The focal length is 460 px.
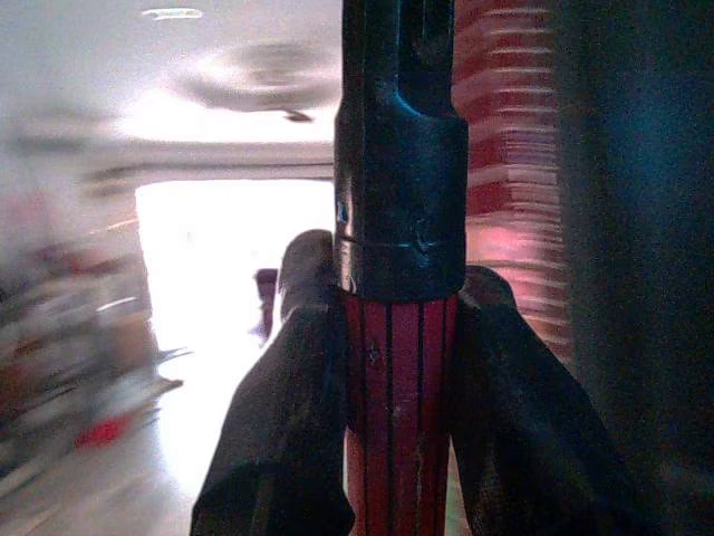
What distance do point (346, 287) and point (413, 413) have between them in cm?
2.6

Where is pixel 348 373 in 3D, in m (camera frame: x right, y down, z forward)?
(-0.002, 0.018, 0.076)

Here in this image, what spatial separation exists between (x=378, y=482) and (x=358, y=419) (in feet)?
0.045

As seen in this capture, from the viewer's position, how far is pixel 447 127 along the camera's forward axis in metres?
0.067

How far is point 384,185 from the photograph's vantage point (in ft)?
0.222

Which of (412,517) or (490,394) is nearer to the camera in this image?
(490,394)

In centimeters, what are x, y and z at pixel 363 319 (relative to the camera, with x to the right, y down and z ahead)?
(0.0, 0.9, 7.4)

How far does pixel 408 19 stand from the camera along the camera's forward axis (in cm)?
6.1

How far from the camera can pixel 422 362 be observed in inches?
3.01

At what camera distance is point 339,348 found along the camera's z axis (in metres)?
0.071

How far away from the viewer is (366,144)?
67 mm

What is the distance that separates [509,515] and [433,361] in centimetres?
2.5

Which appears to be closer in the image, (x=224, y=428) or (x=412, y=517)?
(x=224, y=428)

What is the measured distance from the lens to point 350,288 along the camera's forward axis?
7.3cm

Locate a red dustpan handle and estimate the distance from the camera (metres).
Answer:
(391,403), 0.078 metres

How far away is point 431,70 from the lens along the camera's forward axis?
2.57 inches
